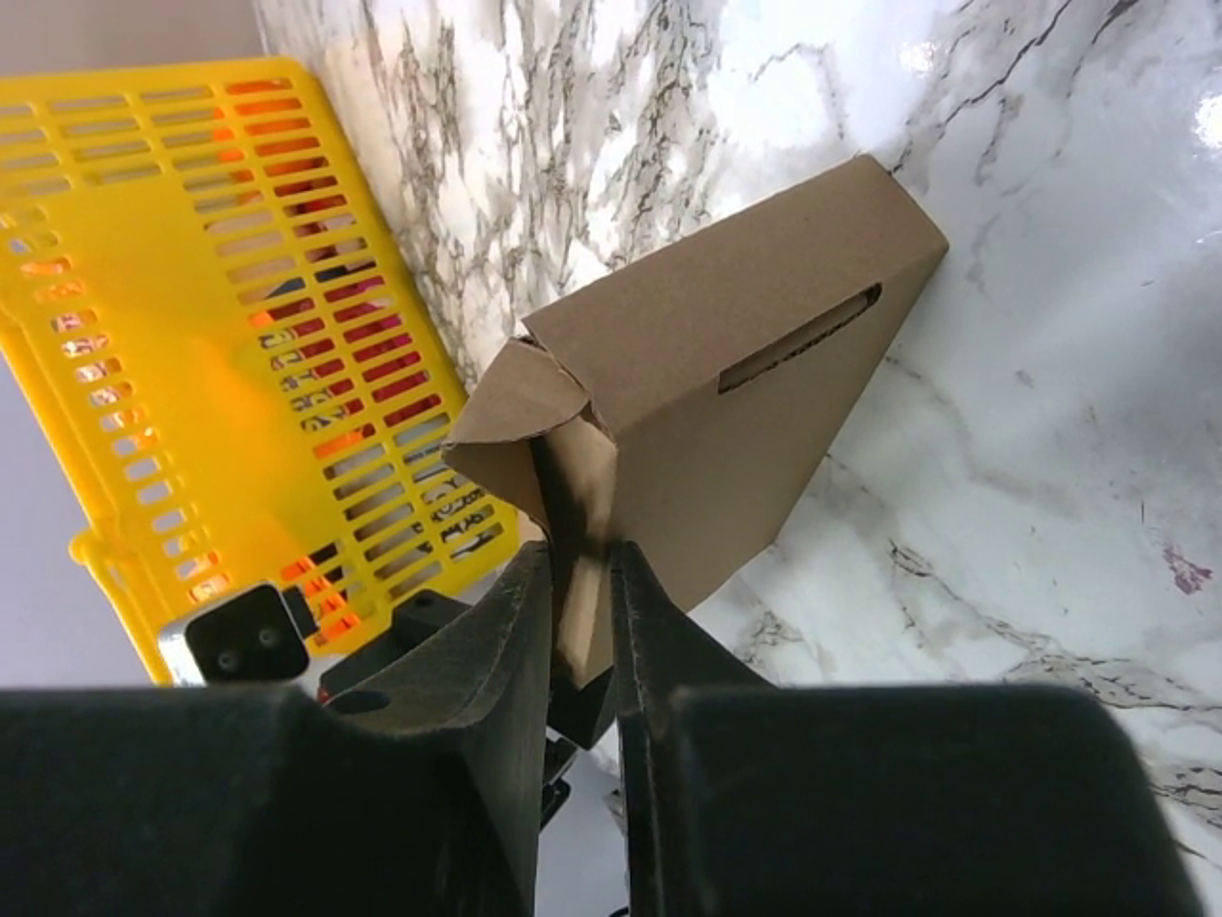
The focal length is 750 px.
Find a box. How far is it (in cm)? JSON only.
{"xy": [669, 409], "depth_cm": 11.6}
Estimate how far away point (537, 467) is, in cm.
13.4
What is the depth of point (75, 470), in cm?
41.2
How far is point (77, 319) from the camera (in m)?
0.43
